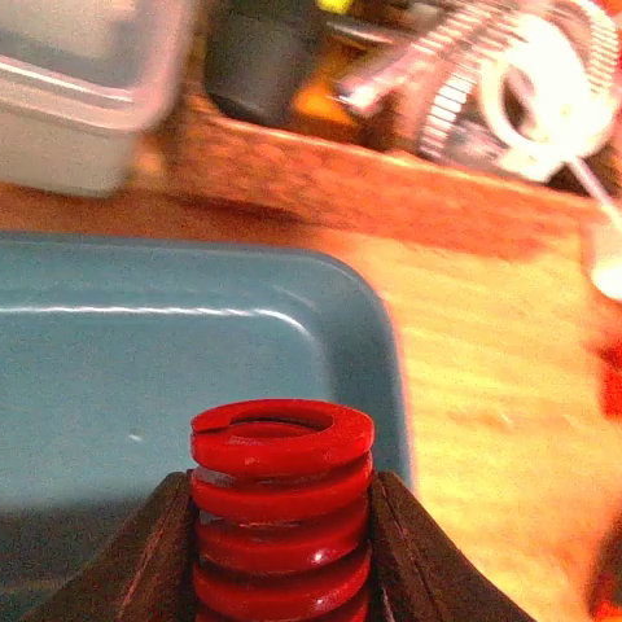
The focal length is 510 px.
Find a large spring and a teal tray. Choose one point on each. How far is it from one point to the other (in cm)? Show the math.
Large spring: pixel (283, 476), depth ≈ 7.2 cm
Teal tray: pixel (34, 369), depth ≈ 25.0 cm
Difference in the image plane ≈ 12.2 cm
Depth difference = 25.0 - 7.2 = 17.8 cm
Straight-line distance = sqrt(difference in the image plane^2 + depth difference^2) = sqrt(12.2^2 + 17.8^2) = 21.6 cm
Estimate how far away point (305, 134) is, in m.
0.237
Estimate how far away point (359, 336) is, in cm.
27.1
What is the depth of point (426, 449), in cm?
32.0
